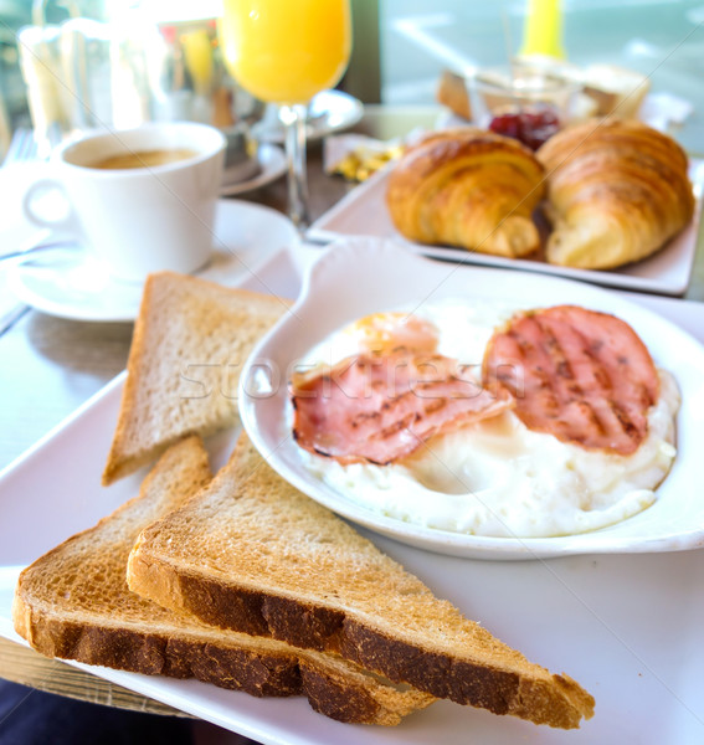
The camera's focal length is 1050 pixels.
> How wide does the hand have to open to take the golden croissant at pixel x=468, y=193? I need it in centimetres. Return JSON.
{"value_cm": 7.8}
> Looking at the picture, what's the actual width of the white coffee cup at pixel x=137, y=196? I need it in centimetres. Return JSON.
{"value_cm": 7.4}
> For the fried egg at pixel x=496, y=448 and the golden croissant at pixel x=468, y=193, whose distance to the camera is larger? Return JSON.
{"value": "golden croissant"}
> Quick check: how far is the golden croissant at pixel x=468, y=193 from the white coffee cup at pixel x=137, y=196? I need it in centimetres. Return JSON.
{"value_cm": 16.8}
> farther from camera: the white coffee cup at pixel x=137, y=196 or the grilled ham slice at pixel x=385, y=404? Return JSON.
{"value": "white coffee cup"}
